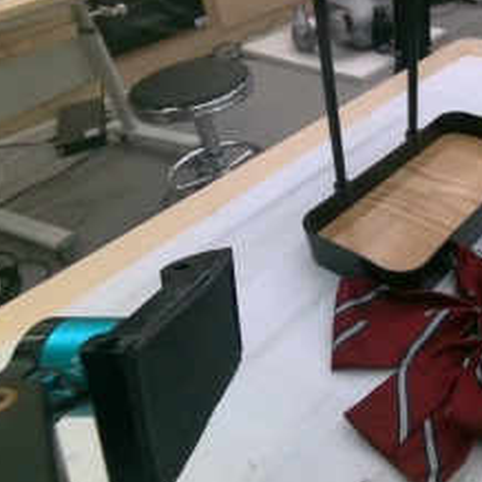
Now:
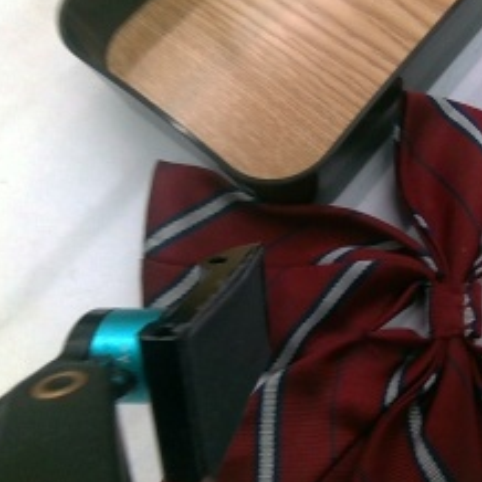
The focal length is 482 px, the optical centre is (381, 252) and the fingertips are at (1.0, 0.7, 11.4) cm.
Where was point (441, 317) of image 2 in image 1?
out of view
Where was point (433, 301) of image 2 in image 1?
[481, 322]
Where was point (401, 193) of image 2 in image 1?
[459, 284]
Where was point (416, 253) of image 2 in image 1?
[471, 306]
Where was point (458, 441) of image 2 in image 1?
out of view
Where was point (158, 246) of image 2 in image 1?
[341, 312]
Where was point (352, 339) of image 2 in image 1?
[442, 347]
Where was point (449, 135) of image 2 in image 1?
[480, 261]
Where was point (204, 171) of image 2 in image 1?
[364, 280]
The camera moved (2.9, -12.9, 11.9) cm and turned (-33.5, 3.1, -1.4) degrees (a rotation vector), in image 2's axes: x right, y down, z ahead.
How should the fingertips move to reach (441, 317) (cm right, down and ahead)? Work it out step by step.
Same point in image 1: out of view, so can't triangulate
Depth ~ 13.0 cm
Right of the camera = (x - centre x) * depth / focal length = (441 - 381) * 13.0 / 482 = 1.6 cm
Down from the camera = (y - centre y) * depth / focal length = (317 - 252) * 13.0 / 482 = 1.8 cm
From the fingertips = (right, down, depth) - fingertips = (1.6, 1.8, 13.0) - (1.0, 0.7, 11.4) = (0.6, 1.1, 1.6) cm
Between the fingers? maybe
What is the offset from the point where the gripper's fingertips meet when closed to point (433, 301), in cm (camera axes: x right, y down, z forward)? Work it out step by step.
Same point in image 1: (481, 322)
Lens distortion: small
Corrected for the turn = (481, 322) rotated by (33.5, -3.1, 1.4) degrees = (463, 28)
Shift in y = 28 - 301 = -273 px
Pixels from centre = 28 - 252 = -224 px
Depth = (focal length * move down - pixels from centre * move ahead) / shift = (482 * (-12.9) - (-224) * 11.9) / (-273) = (-6217.8 - (-2665.6)) / (-273) = -3552.2 / (-273) = 13.0 cm
Right of the camera = (x - centre x) * depth / focal length = (433 - 381) * 13.0 / 482 = 1.4 cm
Down from the camera = (y - centre y) * depth / focal length = (301 - 252) * 13.0 / 482 = 1.3 cm
From the fingertips = (right, down, depth) - fingertips = (1.4, 1.3, 13.0) - (1.0, 0.7, 11.4) = (0.4, 0.6, 1.6) cm
Between the fingers? maybe
